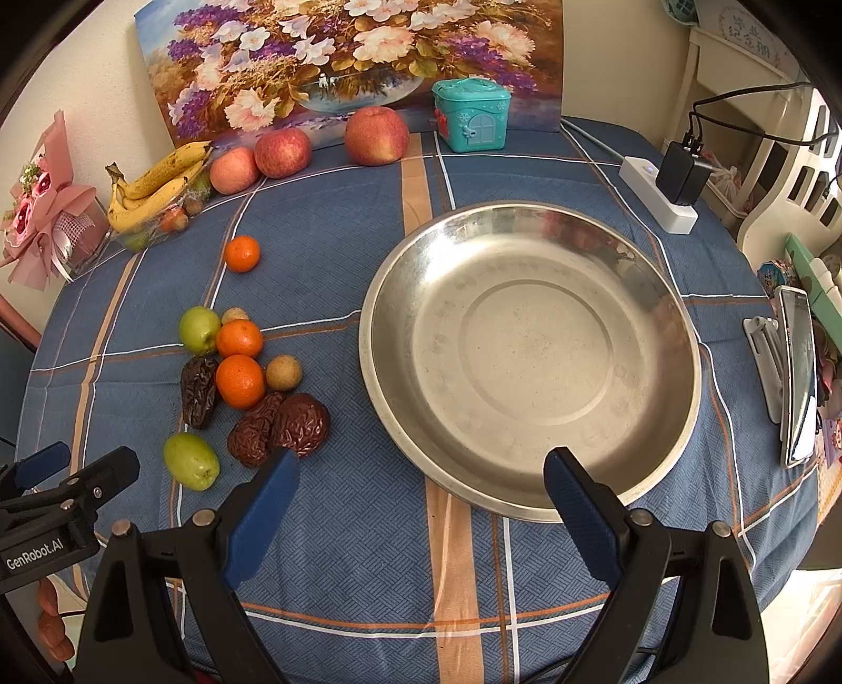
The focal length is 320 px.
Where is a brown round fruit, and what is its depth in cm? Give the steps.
Pixel: (284, 373)
Edges: (284, 354), (284, 391)
Size in pixels = 391 - 354 = 37 px
Actual size: about 2.3 cm
Distance = focal length * actual size / size in pixels = 320 * 2.3 / 37 = 19.9 cm
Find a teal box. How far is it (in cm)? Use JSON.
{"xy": [472, 108], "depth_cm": 26.5}
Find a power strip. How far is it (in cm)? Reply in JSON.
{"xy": [638, 172], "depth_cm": 25.7}
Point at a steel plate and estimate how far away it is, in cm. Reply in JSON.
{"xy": [519, 331], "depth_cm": 21.3}
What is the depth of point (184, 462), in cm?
16.1
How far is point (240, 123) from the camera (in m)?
0.307
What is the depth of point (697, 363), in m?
0.154
